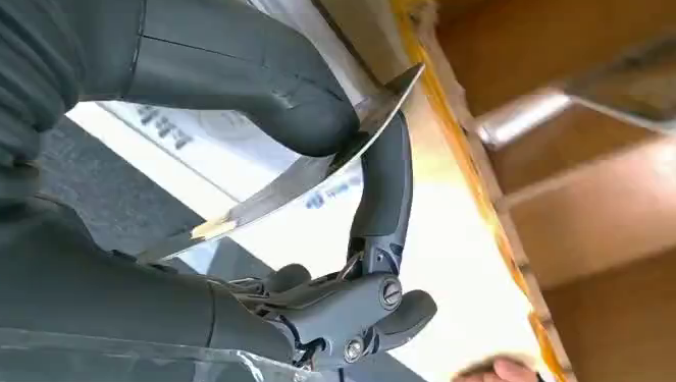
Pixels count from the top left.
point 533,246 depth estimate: 0.188 meters
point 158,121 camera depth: 0.175 meters
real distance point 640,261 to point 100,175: 1.285 meters
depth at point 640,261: 0.187 meters
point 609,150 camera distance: 0.117 meters
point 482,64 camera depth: 0.127 meters
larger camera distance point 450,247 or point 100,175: point 100,175
